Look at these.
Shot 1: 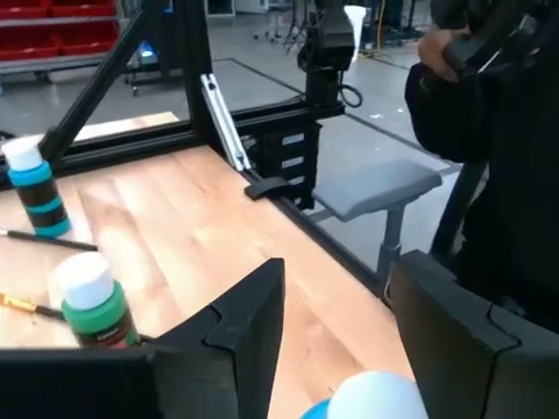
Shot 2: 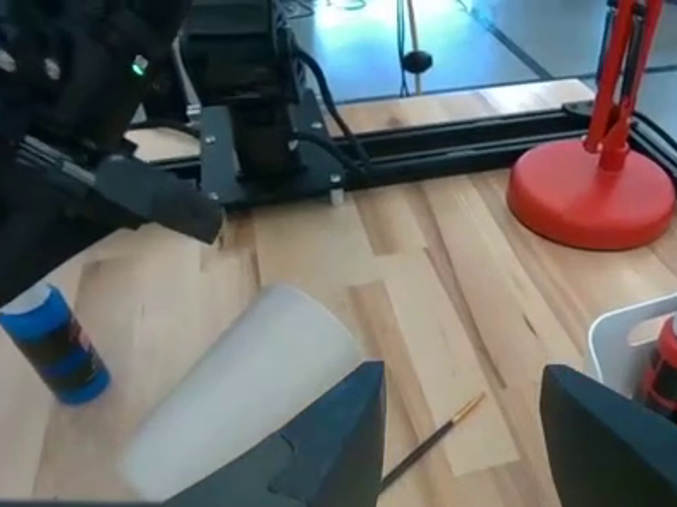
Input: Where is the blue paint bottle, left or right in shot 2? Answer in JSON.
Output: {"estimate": "left"}
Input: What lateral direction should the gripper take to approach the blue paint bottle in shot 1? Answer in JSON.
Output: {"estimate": "left"}
